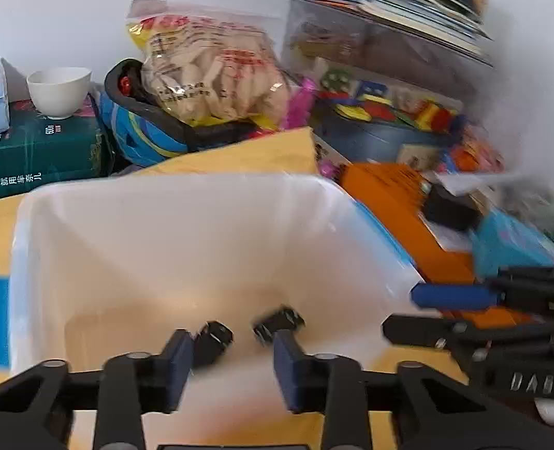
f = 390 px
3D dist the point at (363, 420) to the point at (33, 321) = 17 cm.
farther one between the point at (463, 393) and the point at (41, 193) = The point at (41, 193).
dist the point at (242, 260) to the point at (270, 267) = 4 cm.
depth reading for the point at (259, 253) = 38 cm.
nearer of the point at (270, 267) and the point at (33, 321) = The point at (33, 321).
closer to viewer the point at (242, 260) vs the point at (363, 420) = The point at (363, 420).
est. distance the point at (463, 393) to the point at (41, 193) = 28 cm.
